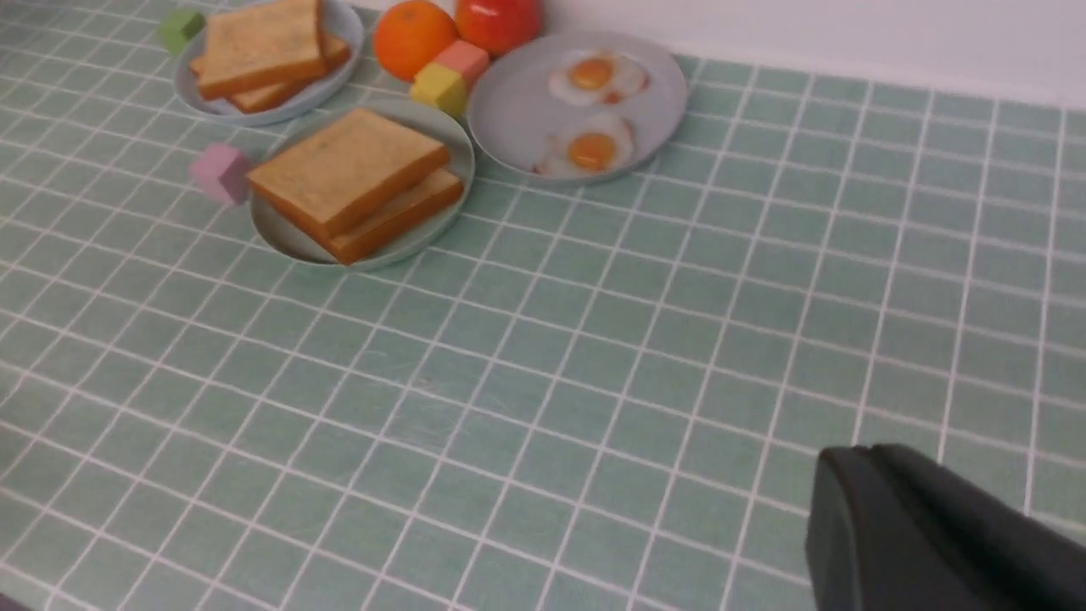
**Question:** Let me know the length of the egg at [597, 77]. Give it in inches.
**Answer:** 3.5

